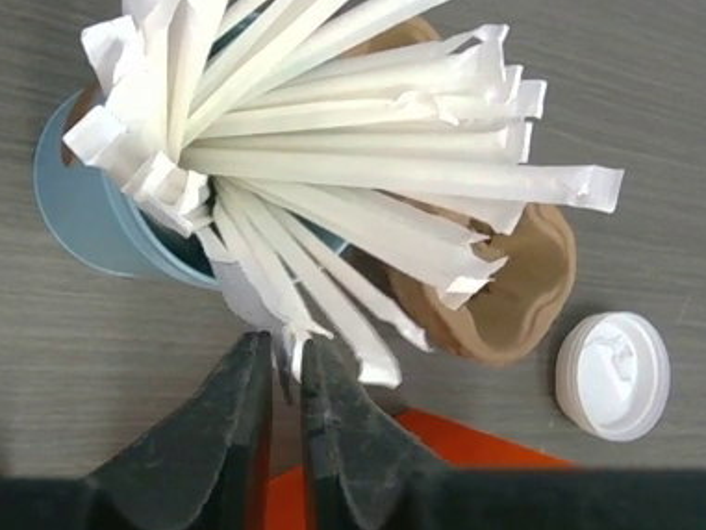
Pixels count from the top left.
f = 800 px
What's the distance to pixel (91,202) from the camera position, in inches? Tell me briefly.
Pixel (91,202) lies at roughly 12.6in from the camera.
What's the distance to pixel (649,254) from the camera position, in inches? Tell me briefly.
Pixel (649,254) lies at roughly 25.7in from the camera.
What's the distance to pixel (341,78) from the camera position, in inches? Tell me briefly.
Pixel (341,78) lies at roughly 11.8in from the camera.
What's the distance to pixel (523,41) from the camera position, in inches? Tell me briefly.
Pixel (523,41) lies at roughly 22.6in from the camera.
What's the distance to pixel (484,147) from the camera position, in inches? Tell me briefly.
Pixel (484,147) lies at roughly 11.0in from the camera.
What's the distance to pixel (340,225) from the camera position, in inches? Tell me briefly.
Pixel (340,225) lies at roughly 11.8in from the camera.
